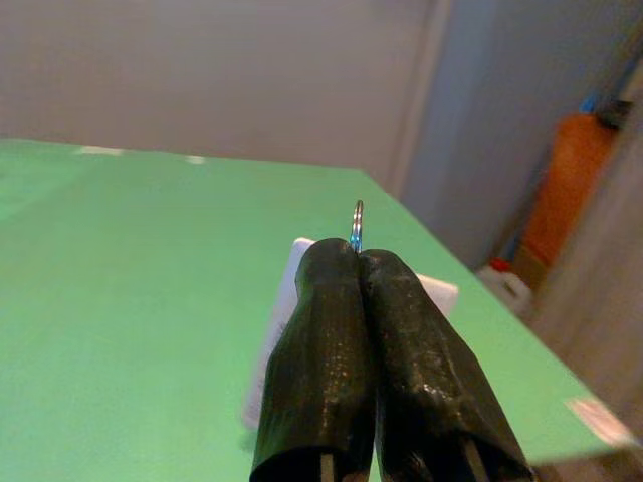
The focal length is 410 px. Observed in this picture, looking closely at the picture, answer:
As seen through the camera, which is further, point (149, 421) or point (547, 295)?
point (547, 295)

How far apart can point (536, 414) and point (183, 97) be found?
84.0 cm

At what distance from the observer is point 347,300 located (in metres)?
0.069

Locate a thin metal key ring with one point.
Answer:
[357, 223]

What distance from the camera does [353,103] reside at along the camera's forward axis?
868mm

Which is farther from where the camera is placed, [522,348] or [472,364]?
[522,348]

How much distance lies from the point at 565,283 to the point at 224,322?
27.49 inches

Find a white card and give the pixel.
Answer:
(434, 293)

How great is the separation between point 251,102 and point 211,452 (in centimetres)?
79.2

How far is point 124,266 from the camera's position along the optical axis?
0.270 metres

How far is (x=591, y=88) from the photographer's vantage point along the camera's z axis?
87.4 centimetres

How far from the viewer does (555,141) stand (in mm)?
901

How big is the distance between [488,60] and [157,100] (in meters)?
0.698

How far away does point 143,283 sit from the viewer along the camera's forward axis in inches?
10.18

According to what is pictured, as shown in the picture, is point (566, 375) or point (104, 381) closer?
point (104, 381)

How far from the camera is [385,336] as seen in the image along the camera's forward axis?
65 millimetres

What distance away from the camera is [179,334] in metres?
0.224

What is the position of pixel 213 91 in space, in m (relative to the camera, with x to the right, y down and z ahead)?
(-0.225, -0.303, 0.843)

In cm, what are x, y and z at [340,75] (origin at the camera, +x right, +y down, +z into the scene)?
(3.9, -33.6, 84.2)
